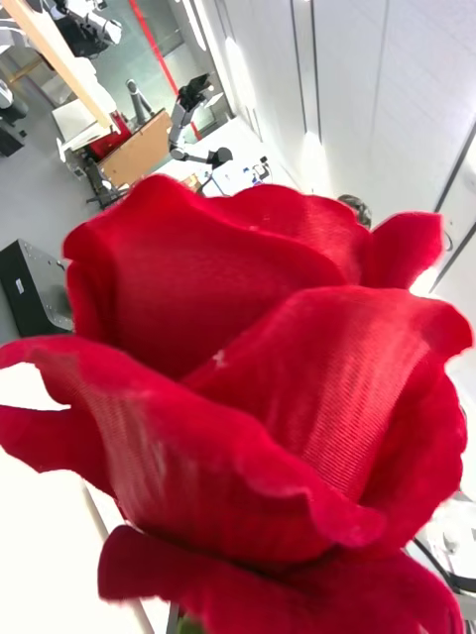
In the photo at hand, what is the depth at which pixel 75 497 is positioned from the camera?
558 millimetres

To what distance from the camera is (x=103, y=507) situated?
0.56 metres

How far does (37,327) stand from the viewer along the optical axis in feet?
6.62

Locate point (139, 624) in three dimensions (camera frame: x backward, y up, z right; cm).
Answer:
(-52.5, -42.1, -13.2)

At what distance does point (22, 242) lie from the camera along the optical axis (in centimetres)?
225.1

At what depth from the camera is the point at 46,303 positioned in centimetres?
207.7

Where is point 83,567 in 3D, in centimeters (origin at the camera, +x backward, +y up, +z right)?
(-49.9, -32.5, -19.7)

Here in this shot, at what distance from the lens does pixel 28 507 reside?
18.68 inches

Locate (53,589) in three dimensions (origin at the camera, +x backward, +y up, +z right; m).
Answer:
(-0.439, -0.312, -0.209)

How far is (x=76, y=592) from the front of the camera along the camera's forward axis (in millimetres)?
465

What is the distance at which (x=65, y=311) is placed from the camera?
223.0cm

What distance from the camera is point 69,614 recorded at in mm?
440
